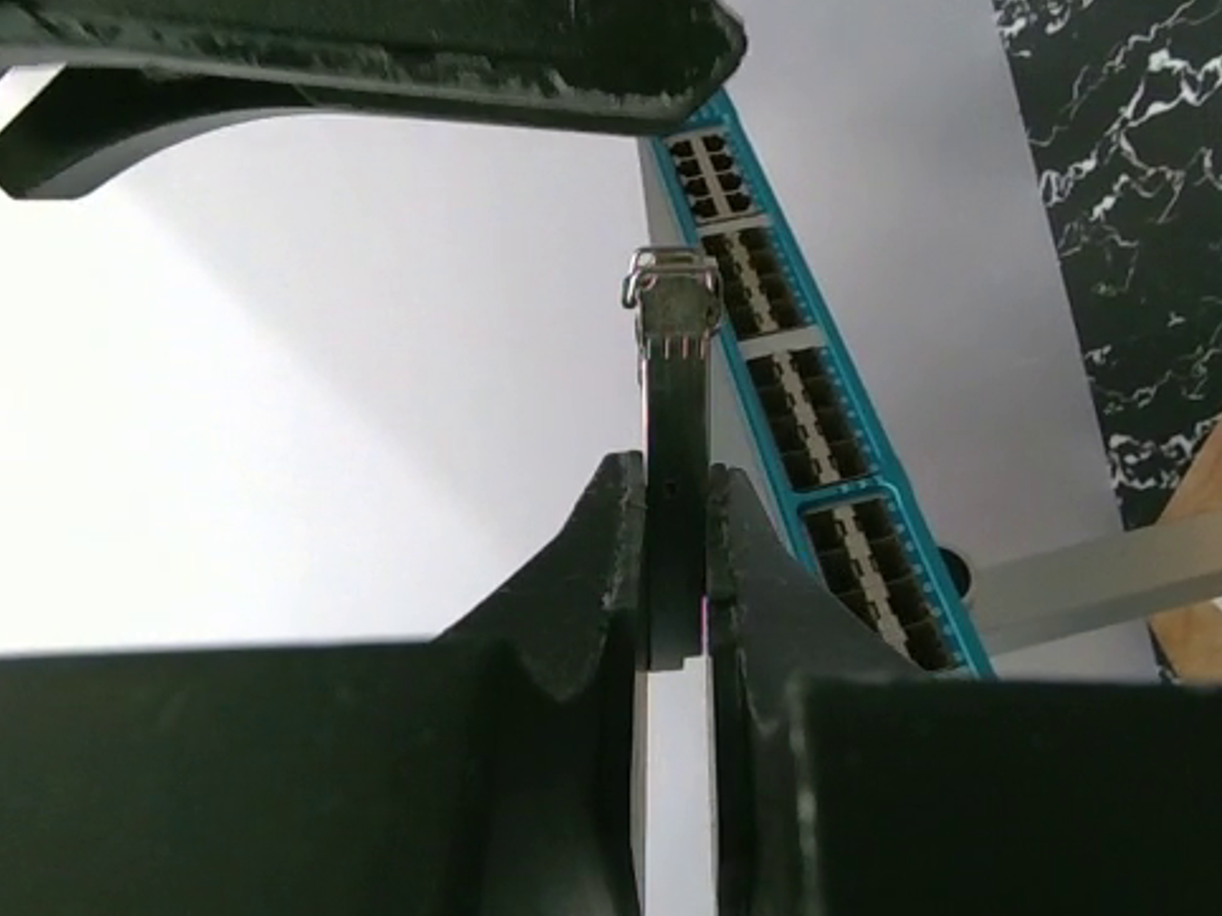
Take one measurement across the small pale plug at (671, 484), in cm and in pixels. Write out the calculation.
Real span ≈ 5.7 cm
Edge pixels: (671, 246), (671, 669)
Apparent span = 669 - 246 = 423 px
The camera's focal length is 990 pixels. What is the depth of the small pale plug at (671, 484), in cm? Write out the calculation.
Distance from the camera = focal length · real span / apparent span = 990 · 5.7 / 423 = 13.3 cm
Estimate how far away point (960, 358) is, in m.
0.745
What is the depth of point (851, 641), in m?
0.082
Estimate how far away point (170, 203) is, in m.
0.713
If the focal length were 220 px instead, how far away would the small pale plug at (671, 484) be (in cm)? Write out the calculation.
Distance from the camera = focal length · real span / apparent span = 220 · 5.7 / 423 = 3.0 cm
